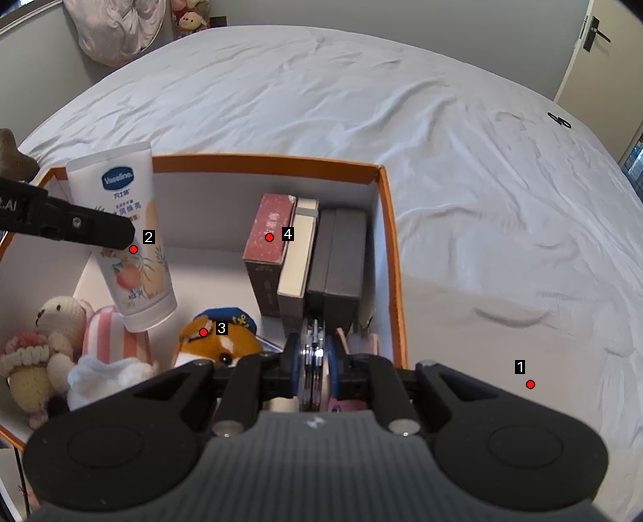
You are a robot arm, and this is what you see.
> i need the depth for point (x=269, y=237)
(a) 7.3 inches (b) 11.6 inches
(a) 7.3 inches
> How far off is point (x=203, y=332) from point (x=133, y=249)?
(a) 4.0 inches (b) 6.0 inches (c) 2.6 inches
(c) 2.6 inches
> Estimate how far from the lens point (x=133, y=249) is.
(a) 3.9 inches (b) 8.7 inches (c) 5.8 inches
(c) 5.8 inches
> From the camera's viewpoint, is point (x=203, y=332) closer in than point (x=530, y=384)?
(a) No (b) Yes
(b) Yes
